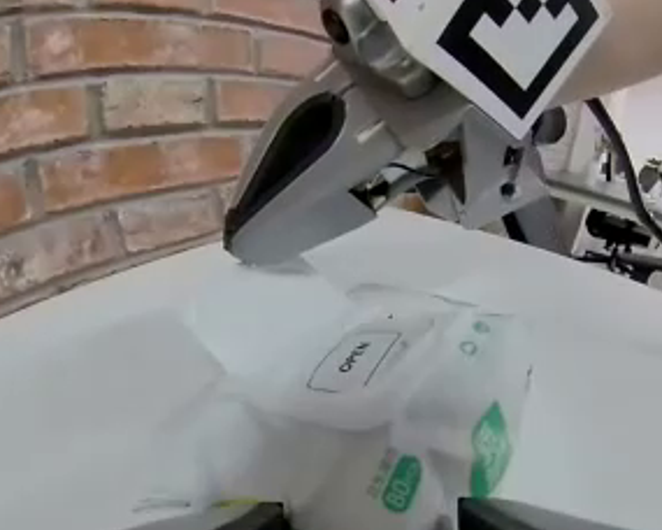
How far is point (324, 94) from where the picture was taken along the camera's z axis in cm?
17.2

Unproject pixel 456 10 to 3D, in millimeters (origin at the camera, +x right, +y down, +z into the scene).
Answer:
(36, -80, 95)

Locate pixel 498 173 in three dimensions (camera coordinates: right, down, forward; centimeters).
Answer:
(7.0, -4.1, 13.9)

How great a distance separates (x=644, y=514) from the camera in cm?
10.5

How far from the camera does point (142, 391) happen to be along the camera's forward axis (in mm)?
194

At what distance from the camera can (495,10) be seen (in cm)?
9.6

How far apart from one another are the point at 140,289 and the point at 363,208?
0.837 feet

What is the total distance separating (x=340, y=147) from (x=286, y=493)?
139 millimetres

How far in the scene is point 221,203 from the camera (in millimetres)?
425

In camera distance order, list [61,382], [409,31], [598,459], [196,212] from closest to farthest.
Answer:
[409,31] < [598,459] < [61,382] < [196,212]

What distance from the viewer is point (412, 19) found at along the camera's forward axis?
0.315 ft

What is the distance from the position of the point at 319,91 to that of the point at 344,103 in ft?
0.080

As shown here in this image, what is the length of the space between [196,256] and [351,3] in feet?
1.036

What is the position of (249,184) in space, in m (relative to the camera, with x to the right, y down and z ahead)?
(-0.043, -0.042, 0.185)

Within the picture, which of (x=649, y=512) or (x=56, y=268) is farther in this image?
(x=56, y=268)

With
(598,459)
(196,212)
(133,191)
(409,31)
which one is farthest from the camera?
(196,212)

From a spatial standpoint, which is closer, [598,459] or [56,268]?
[598,459]

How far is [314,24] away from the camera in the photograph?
441mm

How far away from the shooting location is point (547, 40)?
0.344ft

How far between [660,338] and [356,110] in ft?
1.143

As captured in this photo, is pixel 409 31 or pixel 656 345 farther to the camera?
pixel 656 345

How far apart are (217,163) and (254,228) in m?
0.274

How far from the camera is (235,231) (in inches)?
7.01
